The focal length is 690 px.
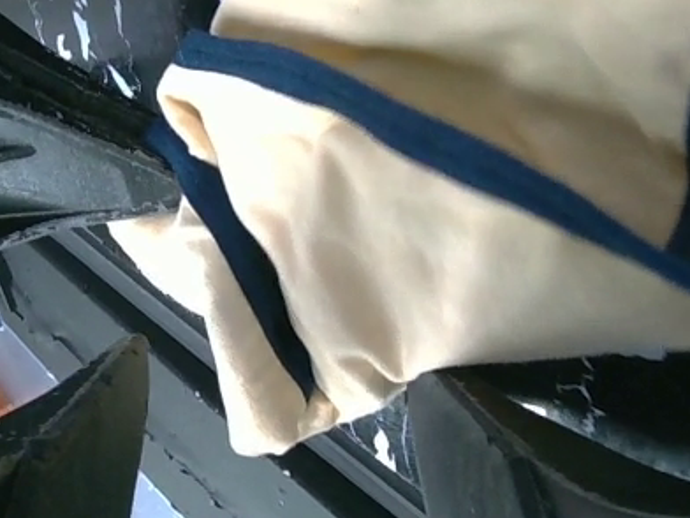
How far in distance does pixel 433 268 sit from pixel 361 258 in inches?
0.57

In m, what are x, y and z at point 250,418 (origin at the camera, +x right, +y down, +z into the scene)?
(-0.021, 0.036, 0.152)

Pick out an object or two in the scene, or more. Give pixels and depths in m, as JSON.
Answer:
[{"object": "beige underwear", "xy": [488, 192], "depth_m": 0.097}]

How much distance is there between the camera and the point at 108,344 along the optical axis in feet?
1.018

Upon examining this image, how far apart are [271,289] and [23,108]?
0.204 ft

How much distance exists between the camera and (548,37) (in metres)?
0.089

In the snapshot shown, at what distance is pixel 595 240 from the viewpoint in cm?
9.1

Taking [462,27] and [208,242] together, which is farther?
[208,242]

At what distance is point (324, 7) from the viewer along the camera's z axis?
106 mm

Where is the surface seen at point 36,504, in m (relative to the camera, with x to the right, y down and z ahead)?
(-0.037, 0.030, 0.080)

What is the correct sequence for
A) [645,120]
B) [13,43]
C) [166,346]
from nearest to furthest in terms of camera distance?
[645,120] → [13,43] → [166,346]

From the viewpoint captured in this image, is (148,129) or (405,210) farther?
(148,129)

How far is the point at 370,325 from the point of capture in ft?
0.411

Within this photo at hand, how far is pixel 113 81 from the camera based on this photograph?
0.193 metres

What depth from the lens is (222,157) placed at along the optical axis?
5.18 inches

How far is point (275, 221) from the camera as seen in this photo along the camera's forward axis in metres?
0.125

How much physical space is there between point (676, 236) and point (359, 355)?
0.060 metres

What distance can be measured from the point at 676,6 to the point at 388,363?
0.242ft
